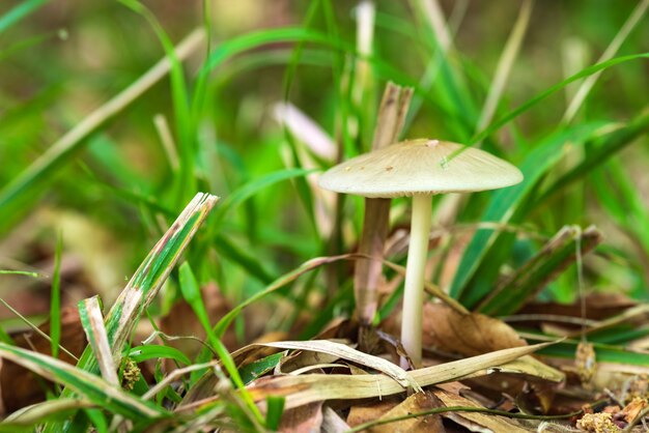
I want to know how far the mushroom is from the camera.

The mushroom sits 33.2 cm from the camera.

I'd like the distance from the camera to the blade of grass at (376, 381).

The depth of the blade of grass at (376, 381) is 34.5 cm.

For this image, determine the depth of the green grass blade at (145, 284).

The camera is separated from the green grass blade at (145, 284) by 34.4 cm.

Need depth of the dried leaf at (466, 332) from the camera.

From the lens, the dried leaf at (466, 332) is about 40.4 cm away.

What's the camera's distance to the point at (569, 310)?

The photo places the point at (569, 310) at a depth of 44.5 cm.

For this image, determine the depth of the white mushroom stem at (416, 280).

Measured from the camera, the white mushroom stem at (416, 280) is 37.1 cm away.

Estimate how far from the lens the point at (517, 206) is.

The z-distance from the camera to the point at (517, 206) is 44.2 cm.

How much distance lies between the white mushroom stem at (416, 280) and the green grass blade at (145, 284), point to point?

The direct distance between the white mushroom stem at (416, 280) and the green grass blade at (145, 284) works out to 9.7 cm.

